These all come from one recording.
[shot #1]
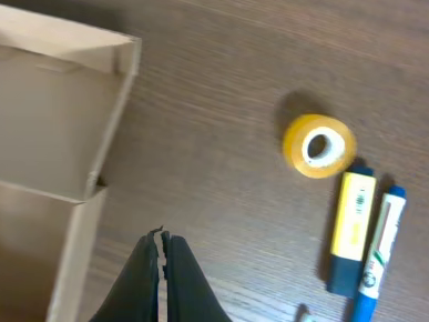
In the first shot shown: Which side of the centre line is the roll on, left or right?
right
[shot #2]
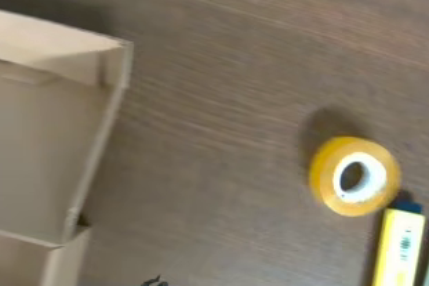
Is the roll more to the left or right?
right
